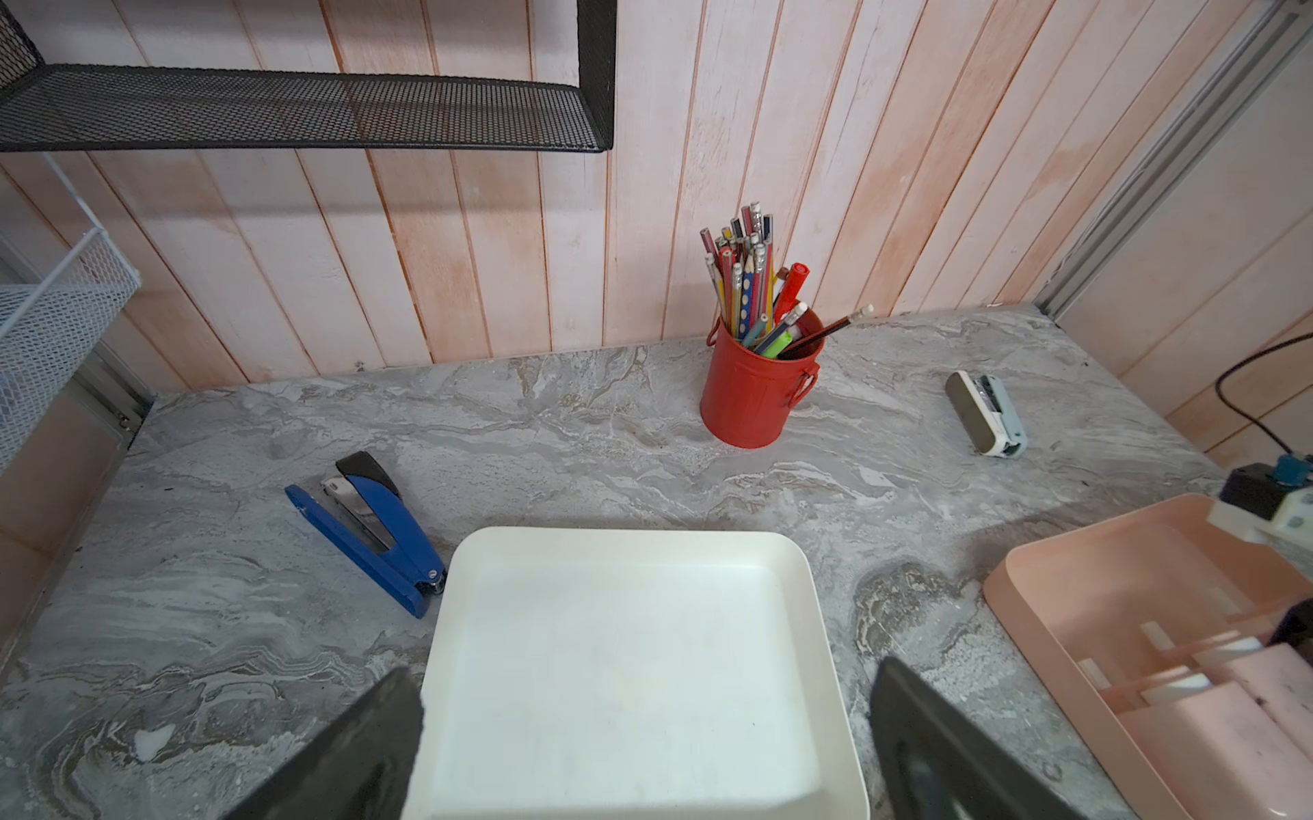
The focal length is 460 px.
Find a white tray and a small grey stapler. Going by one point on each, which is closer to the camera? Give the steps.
White tray: pixel (631, 687), depth ~ 32.0 cm
Small grey stapler: pixel (982, 402), depth ~ 49.2 cm
Compare the depths: 32.0 < 49.2
Closer: white tray
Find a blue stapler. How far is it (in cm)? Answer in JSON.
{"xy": [403, 565], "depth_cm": 33.9}
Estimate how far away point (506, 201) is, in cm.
43.0
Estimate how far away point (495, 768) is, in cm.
28.7
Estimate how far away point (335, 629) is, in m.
0.33
